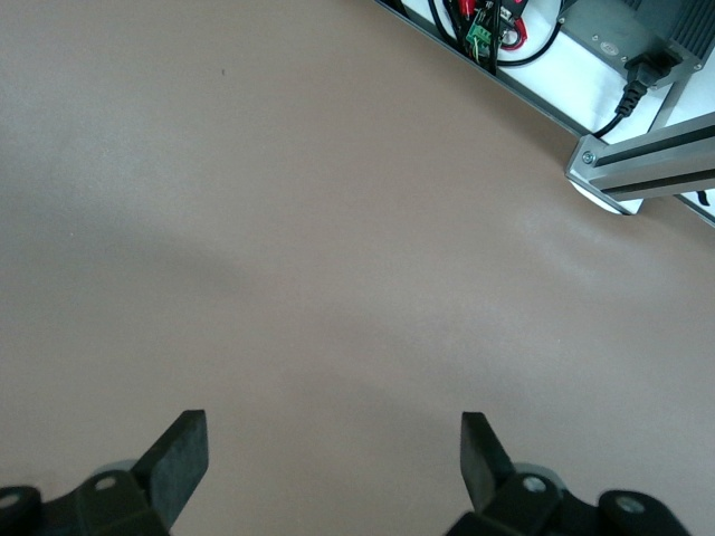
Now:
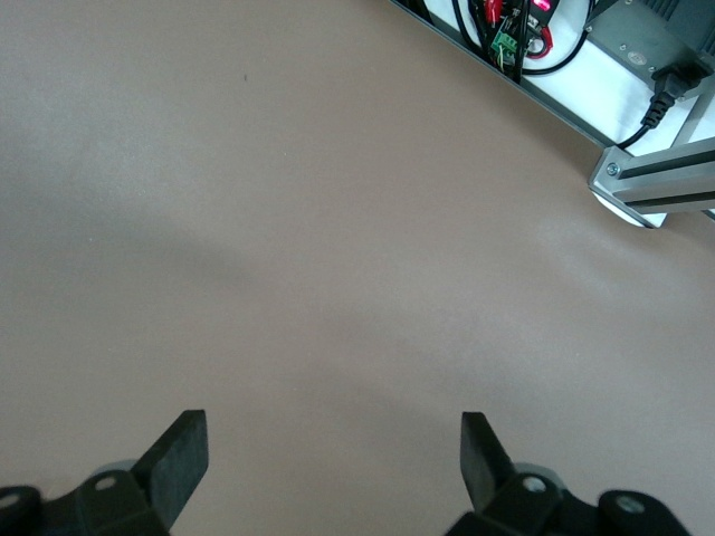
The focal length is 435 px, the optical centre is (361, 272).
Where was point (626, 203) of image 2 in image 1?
[602, 191]
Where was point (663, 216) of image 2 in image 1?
[639, 202]
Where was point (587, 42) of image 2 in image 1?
[560, 34]
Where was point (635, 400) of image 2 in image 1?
[616, 385]
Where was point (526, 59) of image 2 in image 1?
[501, 51]
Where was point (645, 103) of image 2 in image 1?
[618, 92]
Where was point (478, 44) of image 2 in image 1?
[453, 36]
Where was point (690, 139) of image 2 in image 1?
[665, 125]
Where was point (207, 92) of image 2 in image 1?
[185, 87]
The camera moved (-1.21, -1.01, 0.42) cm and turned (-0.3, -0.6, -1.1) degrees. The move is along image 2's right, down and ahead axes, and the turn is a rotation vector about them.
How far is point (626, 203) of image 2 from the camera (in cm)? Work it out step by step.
Match in image 1: (602, 191)
Lens distortion: small
Without the rotation = (602, 191) rotated by (0.3, 0.6, 1.1) degrees = (610, 193)
Parallax in x = 610 - 626 = -16 px
Pixels from centre = 610 - 361 = 249 px
Depth = (focal length × move right - pixels from centre × move ahead) / parallax = (435 × (-1.21) - 249 × 0.42) / (-16) = (-526.35 - 104.58) / (-16) = -630.93 / (-16) = 39.4 cm
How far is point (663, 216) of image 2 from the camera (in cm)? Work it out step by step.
Match in image 1: (639, 202)
Lens distortion: small
Without the rotation = (639, 202) rotated by (0.3, 0.6, 1.1) degrees = (647, 205)
Parallax in x = 647 - 663 = -16 px
Pixels from centre = 647 - 361 = 286 px
Depth = (focal length × move right - pixels from centre × move ahead) / parallax = (435 × (-1.21) - 286 × 0.42) / (-16) = (-526.35 - 120.12) / (-16) = -646.47 / (-16) = 40.4 cm
